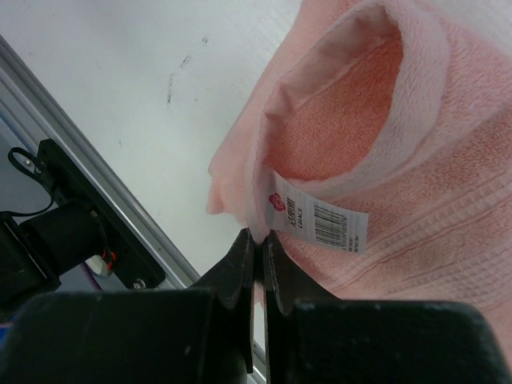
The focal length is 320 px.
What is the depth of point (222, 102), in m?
0.214
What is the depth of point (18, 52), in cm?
31.2
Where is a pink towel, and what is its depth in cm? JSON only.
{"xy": [379, 107], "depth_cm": 13.1}
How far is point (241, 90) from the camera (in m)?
0.202
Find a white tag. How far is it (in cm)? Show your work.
Pixel: (315, 222)
Edge pixels: (266, 196), (365, 242)
Apparent size = sqrt((365 - 266)**2 + (242 - 196)**2) = 109 px
True size ~ 4.9 cm
Depth = focal length * true size / apparent size = 320 * 4.9 / 109 = 14.4 cm
